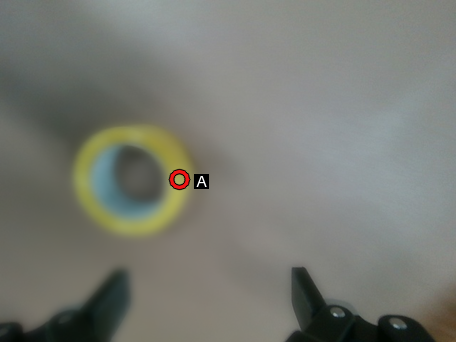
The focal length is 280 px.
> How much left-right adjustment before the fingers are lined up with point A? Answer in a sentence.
That's 38 mm to the left.
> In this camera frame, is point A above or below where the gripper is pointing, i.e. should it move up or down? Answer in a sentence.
Nudge it up.
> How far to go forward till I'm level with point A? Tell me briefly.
112 mm more.
